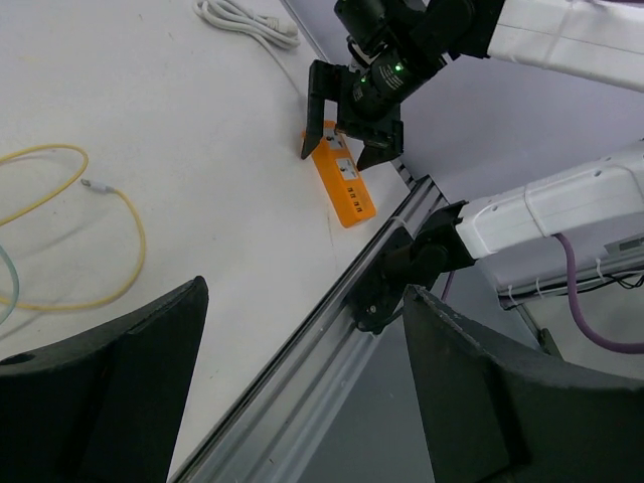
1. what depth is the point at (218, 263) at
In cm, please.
about 41.6 centimeters
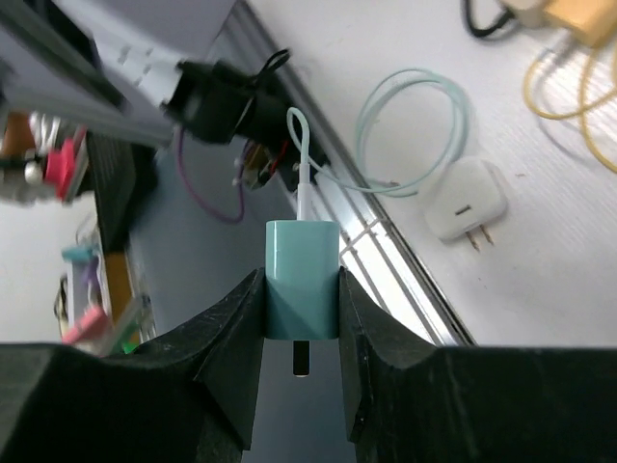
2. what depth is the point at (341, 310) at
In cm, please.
about 12.0 centimeters
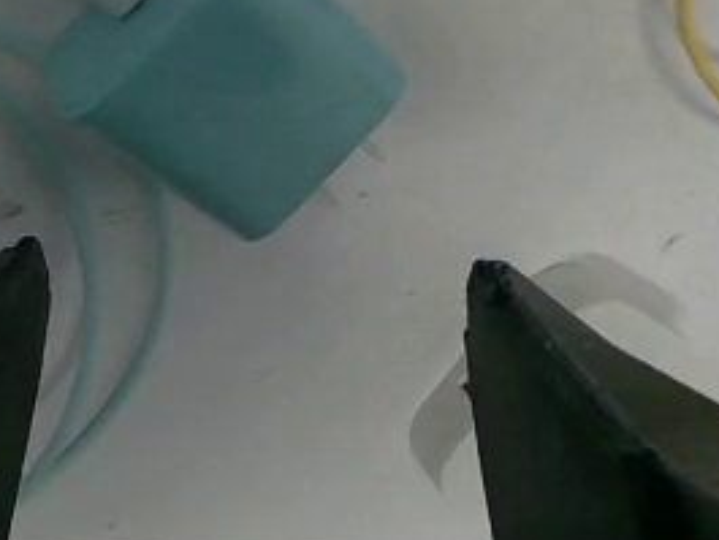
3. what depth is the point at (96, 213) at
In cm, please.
about 19.5 centimeters
